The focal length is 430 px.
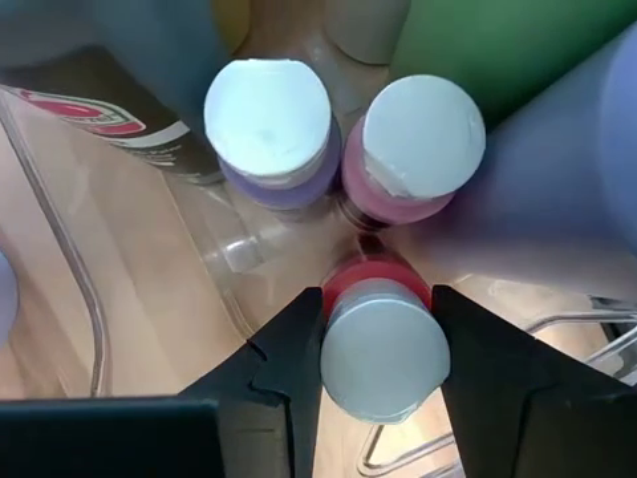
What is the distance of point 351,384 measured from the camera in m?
0.083

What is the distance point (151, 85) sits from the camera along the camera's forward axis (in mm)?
92

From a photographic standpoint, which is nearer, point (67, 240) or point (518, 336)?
point (518, 336)

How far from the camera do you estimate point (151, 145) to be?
4.74 inches

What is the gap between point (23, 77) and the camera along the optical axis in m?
0.076

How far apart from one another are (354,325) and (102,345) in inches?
6.04

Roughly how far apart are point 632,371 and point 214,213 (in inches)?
7.93

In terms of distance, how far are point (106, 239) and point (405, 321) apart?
0.518ft

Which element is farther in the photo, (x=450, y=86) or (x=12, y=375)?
(x=12, y=375)

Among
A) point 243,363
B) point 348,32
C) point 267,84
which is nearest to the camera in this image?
point 243,363

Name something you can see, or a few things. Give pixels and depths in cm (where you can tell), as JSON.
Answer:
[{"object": "clear bin", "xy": [142, 272]}, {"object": "small red bottle", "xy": [381, 348], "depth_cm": 8.3}]

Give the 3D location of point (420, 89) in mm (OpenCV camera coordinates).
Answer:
(22, -32, 91)

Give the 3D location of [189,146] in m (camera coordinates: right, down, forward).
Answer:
(-0.039, -0.028, 0.134)

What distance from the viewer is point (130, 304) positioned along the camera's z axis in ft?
0.639

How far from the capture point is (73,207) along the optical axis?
0.196 metres

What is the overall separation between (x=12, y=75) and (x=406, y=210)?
0.263 ft

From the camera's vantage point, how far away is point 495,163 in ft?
0.316

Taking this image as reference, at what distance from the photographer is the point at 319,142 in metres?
0.088
